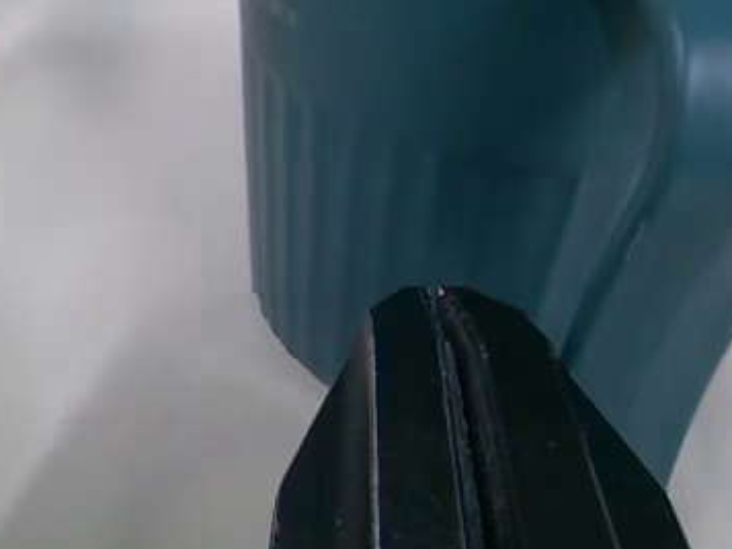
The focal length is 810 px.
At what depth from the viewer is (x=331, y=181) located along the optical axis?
106 mm

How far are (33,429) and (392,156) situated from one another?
0.073 m

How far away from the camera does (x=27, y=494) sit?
0.118 meters

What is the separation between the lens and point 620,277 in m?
0.075

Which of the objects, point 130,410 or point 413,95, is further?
point 130,410

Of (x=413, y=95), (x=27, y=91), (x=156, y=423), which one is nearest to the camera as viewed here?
(x=413, y=95)

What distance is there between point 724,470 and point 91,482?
99mm

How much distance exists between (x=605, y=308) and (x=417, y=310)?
0.019 m

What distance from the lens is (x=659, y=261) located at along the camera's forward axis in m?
0.073

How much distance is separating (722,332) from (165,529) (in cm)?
7.9

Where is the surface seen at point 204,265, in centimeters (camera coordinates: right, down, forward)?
(-3.2, -0.2, 15.8)

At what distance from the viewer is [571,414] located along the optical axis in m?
0.069

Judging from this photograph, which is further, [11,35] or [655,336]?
[11,35]

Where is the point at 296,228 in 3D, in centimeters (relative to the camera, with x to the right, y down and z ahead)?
(-1.0, -0.7, 11.5)

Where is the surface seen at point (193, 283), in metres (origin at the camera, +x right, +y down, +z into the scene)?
(-0.033, 0.002, 0.154)

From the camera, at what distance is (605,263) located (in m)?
0.077

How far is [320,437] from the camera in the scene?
71mm

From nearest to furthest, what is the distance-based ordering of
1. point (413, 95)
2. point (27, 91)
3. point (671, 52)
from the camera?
1. point (671, 52)
2. point (413, 95)
3. point (27, 91)

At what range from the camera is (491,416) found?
0.220 ft

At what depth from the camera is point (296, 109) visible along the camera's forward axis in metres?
0.103

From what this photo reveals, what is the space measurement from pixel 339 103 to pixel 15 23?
170 millimetres

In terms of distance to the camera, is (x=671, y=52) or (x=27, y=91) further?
(x=27, y=91)

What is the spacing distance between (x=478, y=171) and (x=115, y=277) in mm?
83
